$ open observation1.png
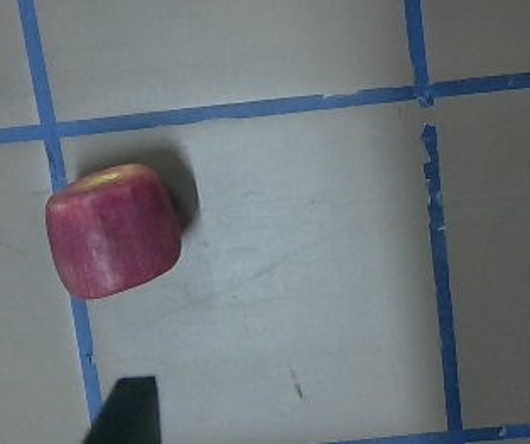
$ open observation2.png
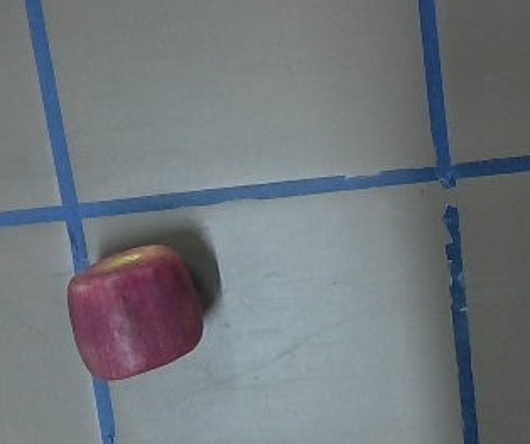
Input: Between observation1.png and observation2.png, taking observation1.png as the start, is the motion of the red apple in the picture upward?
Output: no
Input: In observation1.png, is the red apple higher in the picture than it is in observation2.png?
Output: yes
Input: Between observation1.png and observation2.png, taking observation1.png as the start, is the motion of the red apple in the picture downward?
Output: yes
